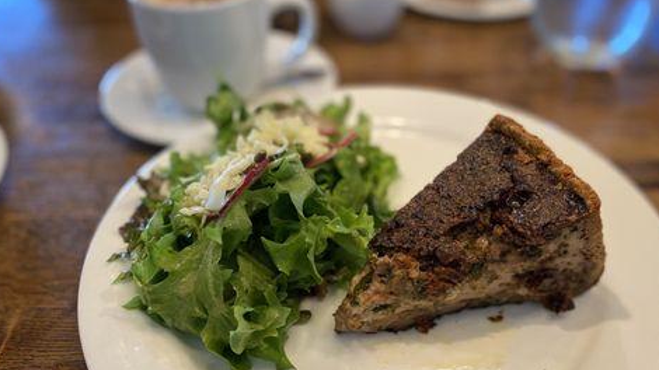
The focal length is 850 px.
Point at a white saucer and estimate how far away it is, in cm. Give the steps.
Location: (174, 121)
Opposite edges: (101, 110), (334, 70)
Size in the image = sqrt((334 - 101)^2 + (110 - 70)^2) = 236 px
Actual size: about 15.3 cm
Distance from the camera = focal length * actual size / size in the image = 850 * 15.3 / 236 = 55.1 cm
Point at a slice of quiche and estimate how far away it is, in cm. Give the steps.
Location: (481, 238)
Opposite edges: (335, 314), (588, 185)
Size in the image = sqrt((588 - 335)^2 + (314 - 185)^2) = 284 px
Actual size: about 13.5 cm
Distance from the camera = focal length * actual size / size in the image = 850 * 13.5 / 284 = 40.4 cm
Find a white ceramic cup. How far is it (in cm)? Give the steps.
Location: (215, 32)
Opposite edges: (138, 32), (316, 32)
Size in the image = 316 - 138 = 178 px
Actual size: about 10.8 cm
Distance from the camera = focal length * actual size / size in the image = 850 * 10.8 / 178 = 51.6 cm
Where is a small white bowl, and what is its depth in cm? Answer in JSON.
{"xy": [363, 9], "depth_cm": 61.7}
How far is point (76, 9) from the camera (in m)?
0.682
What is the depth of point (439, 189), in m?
0.416
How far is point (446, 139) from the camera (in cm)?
50.0
